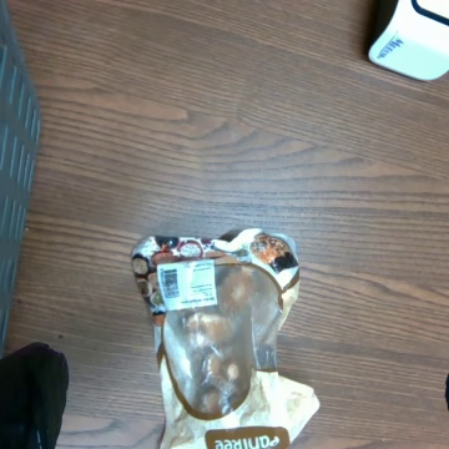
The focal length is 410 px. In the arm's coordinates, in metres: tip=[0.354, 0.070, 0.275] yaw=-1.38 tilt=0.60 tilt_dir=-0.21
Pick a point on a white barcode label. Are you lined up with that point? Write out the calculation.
White barcode label: at (186, 278)
Spot straight below the gripper: (173, 292)
Gap right in the picture ≈ 0.009 m
Gap up in the picture ≈ 0.011 m
Picture right, in the arm's axes = (cos(yaw), sin(yaw)) = (cos(-1.38), sin(-1.38)) = (0.190, -0.982)
Picture up, in the arm's axes = (-sin(yaw), cos(yaw)) = (0.982, 0.190)
Move = gap right * picture right + gap up * picture up = 0.009 * (0.190, -0.982) + 0.011 * (0.982, 0.190) = (0.013, -0.007) m
Goal = tip + move = (0.354, 0.070) + (0.013, -0.007) = (0.367, 0.063) m
Length of the move = sqrt(0.013^2 + (-0.007)^2) = 0.015 m
Lined up (within 0.02 m)? 0.015 < 0.02, so yes
